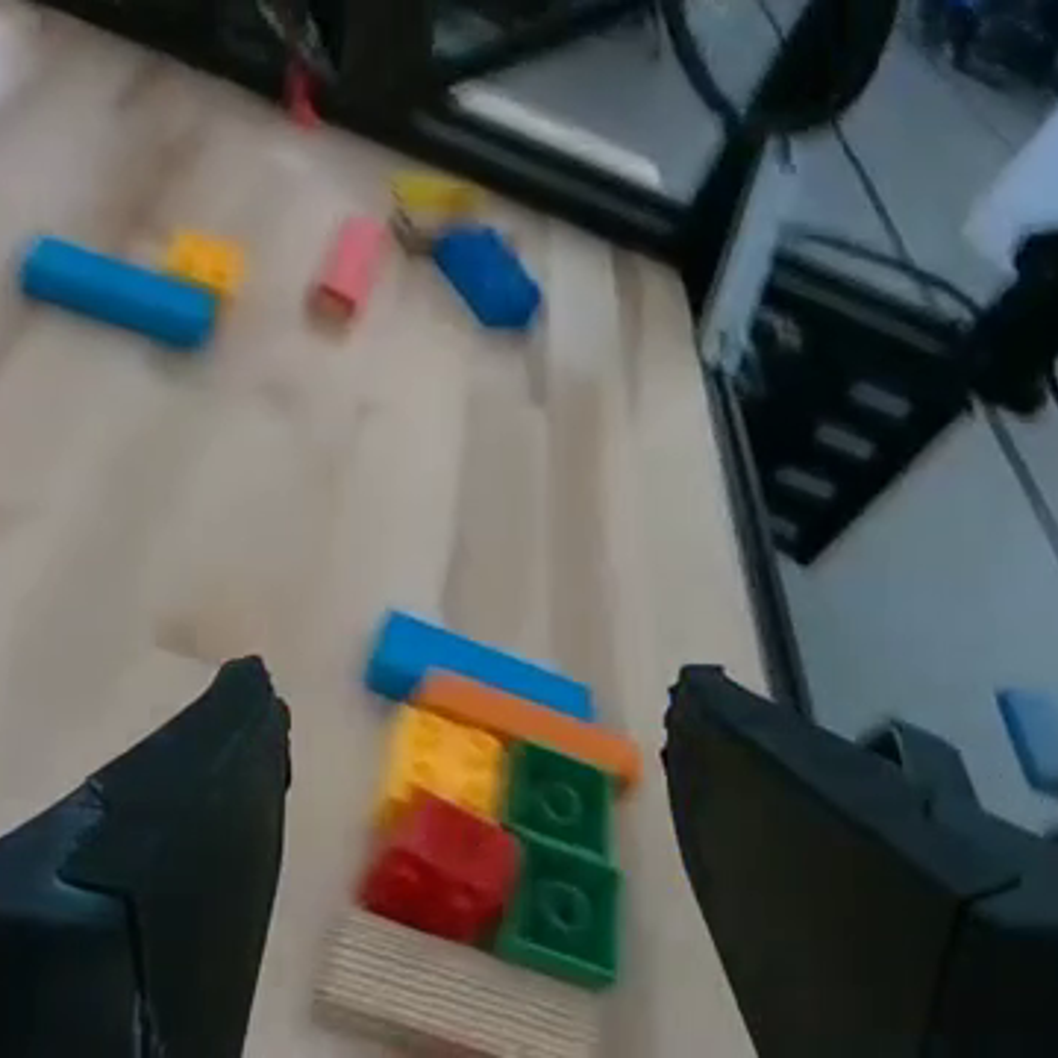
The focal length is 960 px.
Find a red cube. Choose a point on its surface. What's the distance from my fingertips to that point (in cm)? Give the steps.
Where the fingertips would meet: at (481, 704), depth ≈ 11.0 cm
Red cube: at (439, 880), depth ≈ 24.0 cm
Forward = object depth - fingertip depth = 24.0 - 11.0 = 13.0 cm
Right of the fingertips ≈ 0.2 cm
Down from the fingertips ≈ 6.7 cm
Distance = √(forward² + right² + down²) = √(13.0² + 0.2² + 6.7²) = 14.6 cm
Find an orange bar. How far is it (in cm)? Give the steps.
Location: (454, 695)
Edge pixels: (422, 682), (640, 770)
Apparent span = √((640 - 422)² + (770 - 682)²) = 235 px
True span ≈ 7.5 cm
Depth = focal length × true span / apparent span = 960 × 7.5 / 235 = 30.6 cm
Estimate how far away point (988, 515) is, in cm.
228.7
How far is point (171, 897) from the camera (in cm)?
6.7
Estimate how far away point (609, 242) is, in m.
0.62
